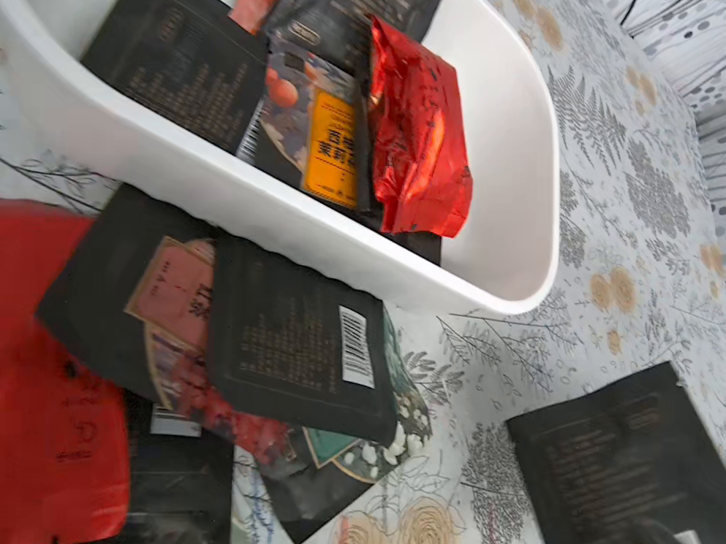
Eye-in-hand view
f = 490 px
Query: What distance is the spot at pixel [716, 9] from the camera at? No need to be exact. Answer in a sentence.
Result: The z-distance from the camera to the spot at pixel [716, 9] is 56 centimetres.
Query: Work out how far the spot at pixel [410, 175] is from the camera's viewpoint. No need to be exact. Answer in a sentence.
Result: From the lens, the spot at pixel [410, 175] is about 20 centimetres away.
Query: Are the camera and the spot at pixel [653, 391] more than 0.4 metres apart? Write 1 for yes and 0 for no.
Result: 0
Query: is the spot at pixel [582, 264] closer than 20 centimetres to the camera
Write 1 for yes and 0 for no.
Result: 0
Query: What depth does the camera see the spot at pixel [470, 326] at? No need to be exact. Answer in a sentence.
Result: The distance between the lens and the spot at pixel [470, 326] is 29 centimetres.
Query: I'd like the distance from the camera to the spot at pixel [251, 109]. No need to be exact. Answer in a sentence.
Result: The spot at pixel [251, 109] has a depth from the camera of 21 centimetres.
